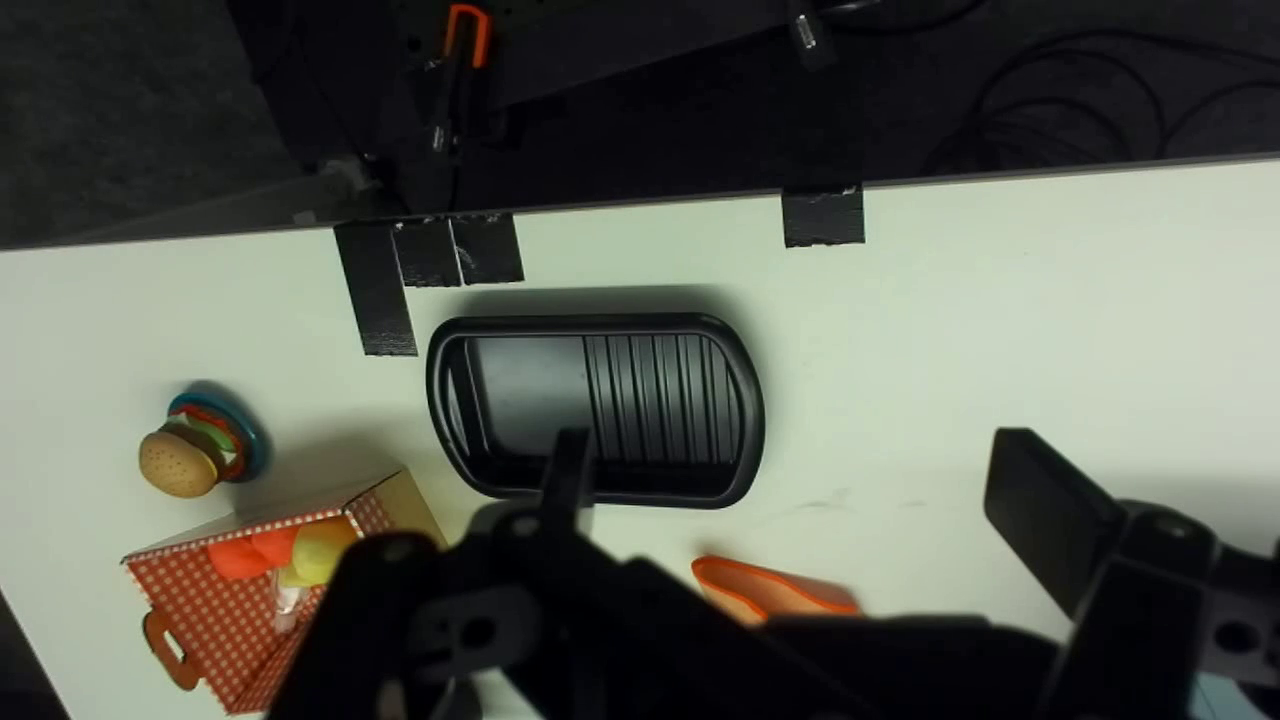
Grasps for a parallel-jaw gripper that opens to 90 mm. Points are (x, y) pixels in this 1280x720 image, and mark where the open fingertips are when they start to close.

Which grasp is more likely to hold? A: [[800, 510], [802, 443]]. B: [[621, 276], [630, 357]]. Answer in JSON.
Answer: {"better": "B", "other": "misses"}

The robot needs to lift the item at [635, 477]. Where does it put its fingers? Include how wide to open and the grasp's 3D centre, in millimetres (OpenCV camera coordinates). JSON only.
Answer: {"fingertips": [[553, 283], [587, 352]], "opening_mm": 57, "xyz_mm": [-53, -32, 533]}

